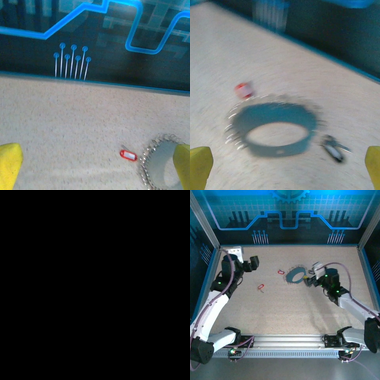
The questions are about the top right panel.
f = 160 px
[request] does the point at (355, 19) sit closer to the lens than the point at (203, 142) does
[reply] no
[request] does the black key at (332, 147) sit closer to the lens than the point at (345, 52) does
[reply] yes
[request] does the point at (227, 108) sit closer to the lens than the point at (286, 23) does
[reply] yes
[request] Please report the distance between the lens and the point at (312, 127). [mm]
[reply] 312 mm
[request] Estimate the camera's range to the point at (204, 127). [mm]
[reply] 287 mm
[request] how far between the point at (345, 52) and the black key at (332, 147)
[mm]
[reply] 314 mm
